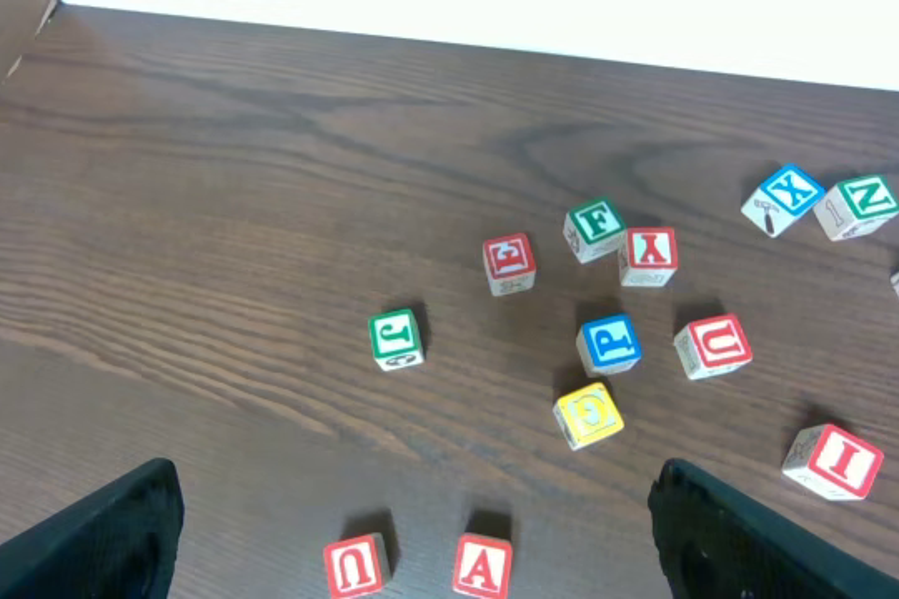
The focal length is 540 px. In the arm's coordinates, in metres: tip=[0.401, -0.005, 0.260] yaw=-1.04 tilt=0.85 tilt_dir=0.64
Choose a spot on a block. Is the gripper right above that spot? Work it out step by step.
Block: pixel (831, 460)
Spot straight below the gripper: (458, 513)
Error right in the image ≈ 0.208 m
Error up in the image ≈ 0.029 m
Image right, in the arm's axes = (cos(yaw), sin(yaw)) = (cos(-1.04), sin(-1.04)) = (0.506, -0.862)
Image up, in the arm's axes = (-sin(yaw), cos(yaw)) = (0.862, 0.506)
Move = error right * image right + error up * image up = 0.208 * (0.506, -0.862) + 0.029 * (0.862, 0.506) = (0.130, -0.165) m
Target = tip + move = (0.401, -0.005) + (0.130, -0.165) = (0.531, -0.170) m
Length of the move = sqrt(0.130^2 + (-0.165)^2) = 0.210 m
Lined up (within 0.02 m)? 0.210 >= 0.02, so no
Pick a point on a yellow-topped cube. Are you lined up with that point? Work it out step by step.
Yellow-topped cube: pixel (586, 415)
Spot straight below the gripper: (458, 513)
Error right in the image ≈ 0.079 m
Error up in the image ≈ 0.056 m
Image right, in the arm's axes = (cos(yaw), sin(yaw)) = (cos(-1.04), sin(-1.04)) = (0.506, -0.862)
Image up, in the arm's axes = (-sin(yaw), cos(yaw)) = (0.862, 0.506)
Move = error right * image right + error up * image up = 0.079 * (0.506, -0.862) + 0.056 * (0.862, 0.506) = (0.088, -0.040) m
Target = tip + move = (0.401, -0.005) + (0.088, -0.040) = (0.489, -0.045) m
Length of the move = sqrt(0.088^2 + (-0.040)^2) = 0.097 m
Lined up (within 0.02 m)? 0.097 >= 0.02, so no
